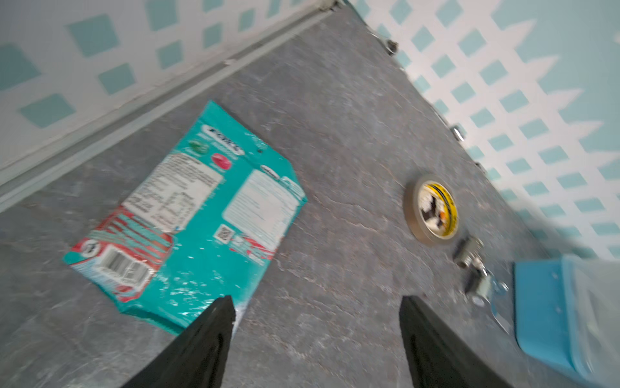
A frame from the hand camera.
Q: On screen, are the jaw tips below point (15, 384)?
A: no
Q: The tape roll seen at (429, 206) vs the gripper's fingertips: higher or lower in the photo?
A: higher
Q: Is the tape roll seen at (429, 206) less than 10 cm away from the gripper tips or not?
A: no
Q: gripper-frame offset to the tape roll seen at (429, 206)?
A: right 17.7 cm, down 8.4 cm, forward 21.8 cm
